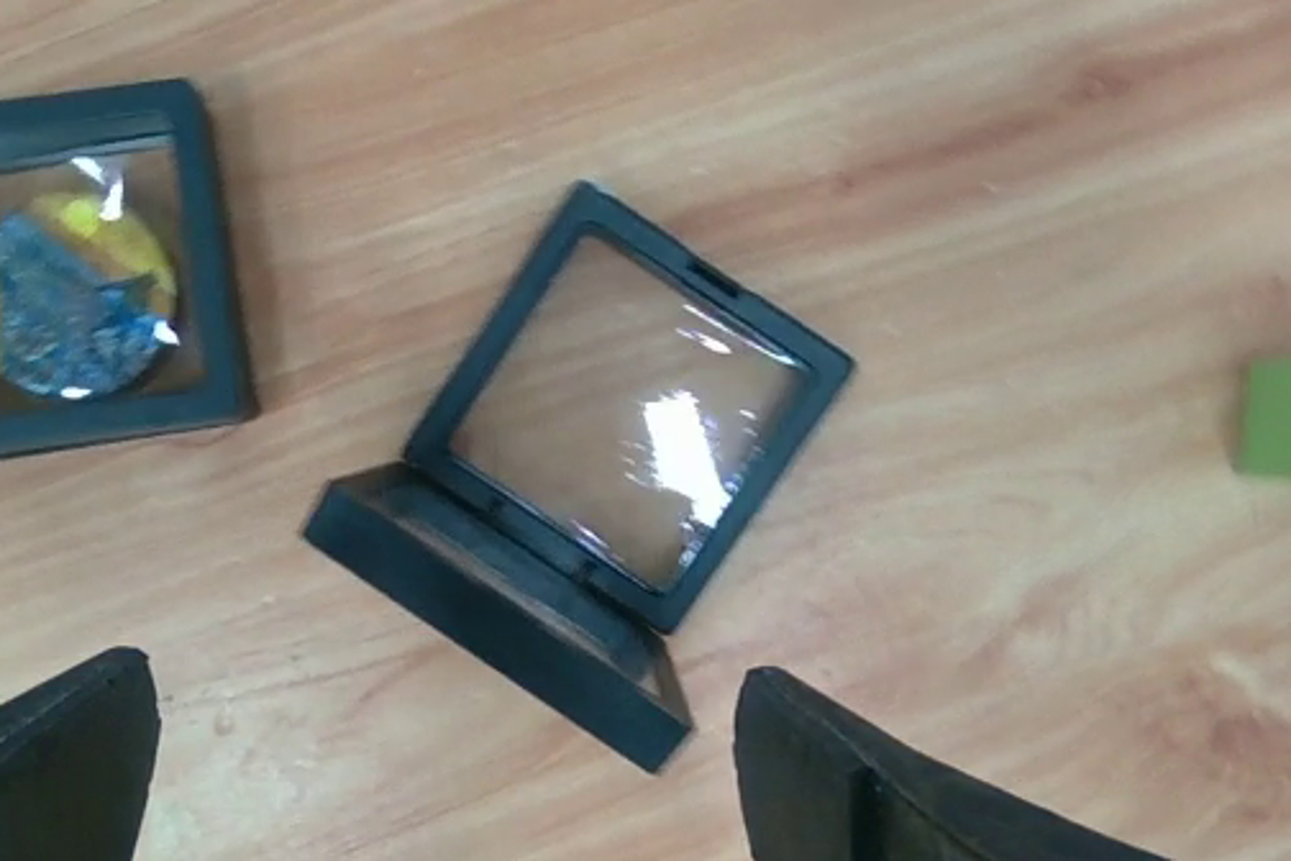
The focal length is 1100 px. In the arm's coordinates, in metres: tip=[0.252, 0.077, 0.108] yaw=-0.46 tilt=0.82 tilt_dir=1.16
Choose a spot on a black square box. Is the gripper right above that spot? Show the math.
Black square box: at (90, 149)
Spot straight below the gripper: (454, 654)
Gap right in the picture ≈ -0.080 m
Gap up in the picture ≈ 0.096 m
Picture right, in the arm's axes = (cos(yaw), sin(yaw)) = (cos(-0.46), sin(-0.46)) = (0.896, -0.444)
Picture up, in the arm's axes = (-sin(yaw), cos(yaw)) = (0.444, 0.896)
Move = gap right · picture right + gap up · picture up = -0.080 · (0.896, -0.444) + 0.096 · (0.444, 0.896) = (-0.029, 0.122) m
Goal = tip + move = (0.252, 0.077) + (-0.029, 0.122) = (0.223, 0.199) m
Length of the move = √((-0.029)² + 0.122²) = 0.125 m
Lined up (within 0.02 m)? 0.125 ≥ 0.02, so no
